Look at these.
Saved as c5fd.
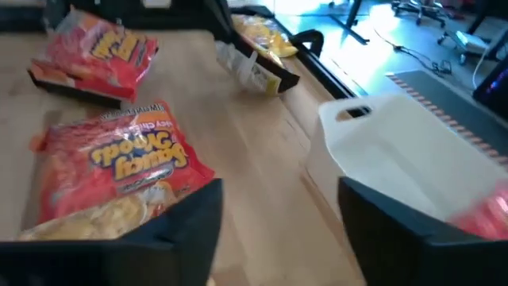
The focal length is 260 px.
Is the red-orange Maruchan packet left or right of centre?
Left
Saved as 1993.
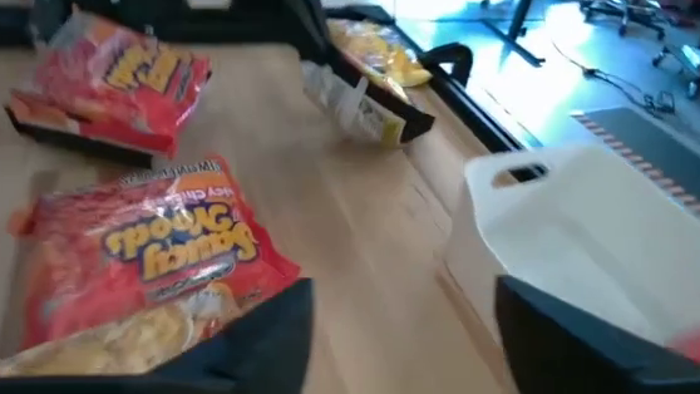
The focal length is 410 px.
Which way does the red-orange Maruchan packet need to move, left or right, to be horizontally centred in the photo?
Right
